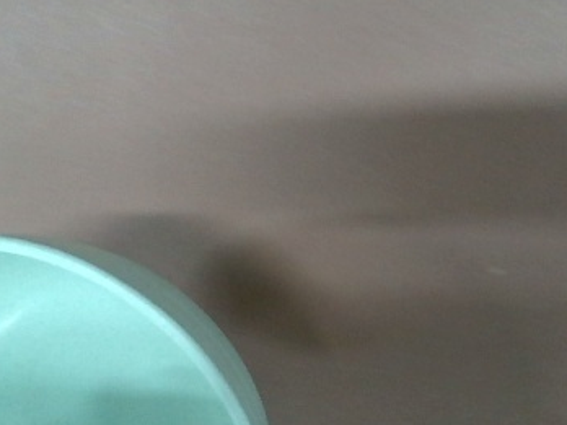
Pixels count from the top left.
distance from camera to the surface at (x=541, y=318) (inches): 6
the surface at (x=522, y=114) camera range (inches): 6
range to the surface at (x=473, y=39) (inches): 6
proximity winner the surface at (x=23, y=209) vs the surface at (x=426, y=344): surface at (x=426, y=344)
the surface at (x=72, y=246) z-depth (inches): 5
direct distance the surface at (x=23, y=209)–the surface at (x=426, y=344) (inches): 6
measured depth of the surface at (x=5, y=370) (inches): 7
